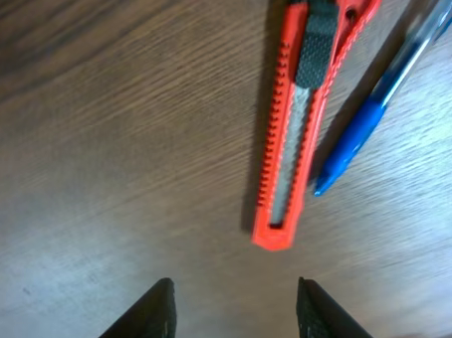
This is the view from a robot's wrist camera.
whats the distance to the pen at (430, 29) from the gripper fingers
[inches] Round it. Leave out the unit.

6

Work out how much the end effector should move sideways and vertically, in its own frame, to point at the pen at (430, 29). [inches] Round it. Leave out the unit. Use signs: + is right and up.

(3, 3)

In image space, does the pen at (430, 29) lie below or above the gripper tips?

above

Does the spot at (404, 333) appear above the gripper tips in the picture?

no

